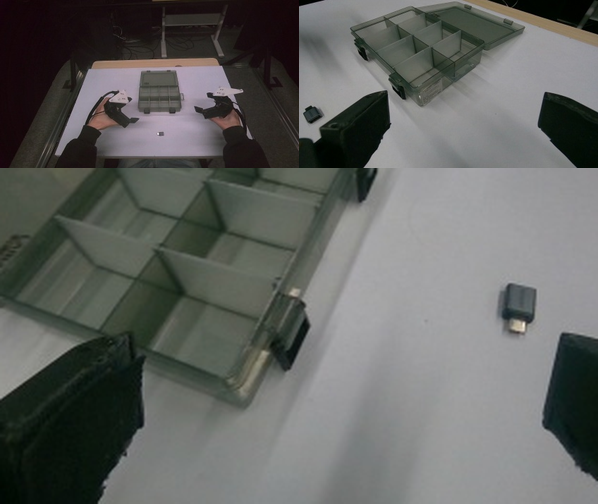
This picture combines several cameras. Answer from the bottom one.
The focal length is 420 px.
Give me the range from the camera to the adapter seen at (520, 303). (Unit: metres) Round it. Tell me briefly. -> The depth of the adapter seen at (520, 303) is 0.21 m.
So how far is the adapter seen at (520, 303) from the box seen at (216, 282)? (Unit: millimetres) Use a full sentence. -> The adapter seen at (520, 303) and the box seen at (216, 282) sit about 153 mm from each other.
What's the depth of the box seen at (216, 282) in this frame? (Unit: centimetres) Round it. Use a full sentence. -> The camera sees the box seen at (216, 282) at a depth of 20 cm.
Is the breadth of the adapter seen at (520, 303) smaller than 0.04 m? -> yes
